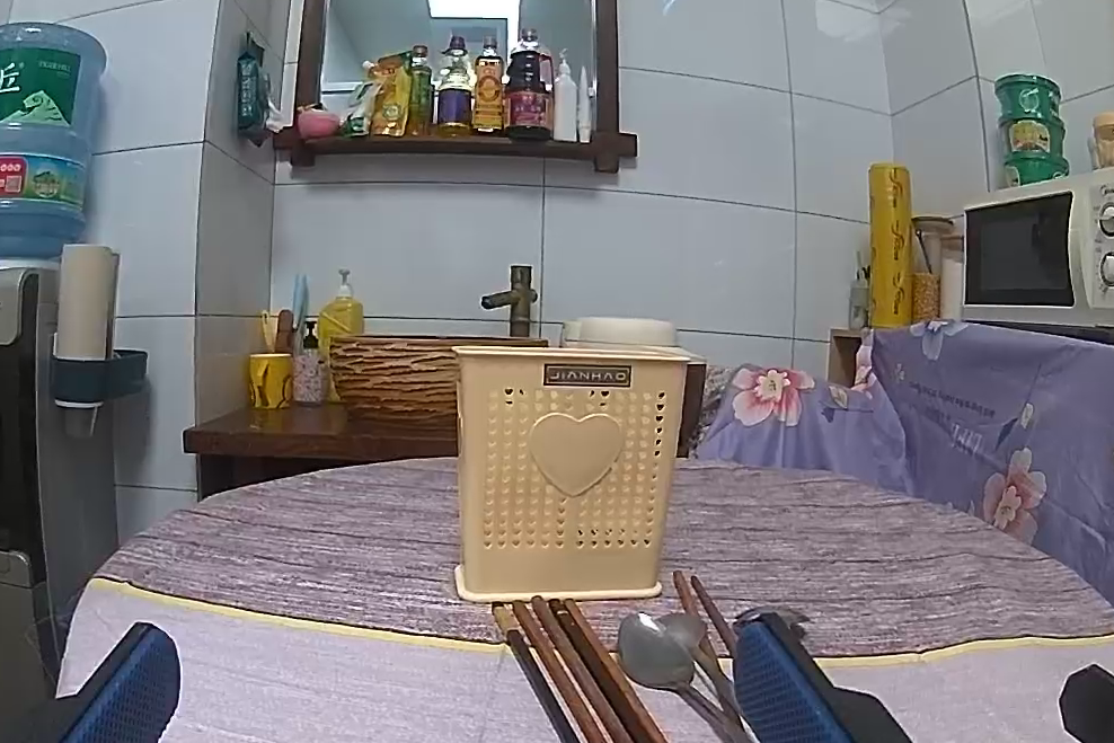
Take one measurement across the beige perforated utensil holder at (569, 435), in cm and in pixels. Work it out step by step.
Actual span ≈ 13.3 cm
Edges: (459, 473), (672, 473)
Span in the image = 672 - 459 = 213 px
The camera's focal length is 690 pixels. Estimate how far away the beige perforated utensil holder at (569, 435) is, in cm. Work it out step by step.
Distance from the camera = focal length * actual span / span in the image = 690 * 13.3 / 213 = 43.1 cm
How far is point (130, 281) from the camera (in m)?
1.078
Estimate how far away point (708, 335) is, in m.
1.456
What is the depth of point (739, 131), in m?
1.384
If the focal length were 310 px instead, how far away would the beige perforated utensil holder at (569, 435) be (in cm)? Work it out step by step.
Distance from the camera = focal length * actual span / span in the image = 310 * 13.3 / 213 = 19.4 cm
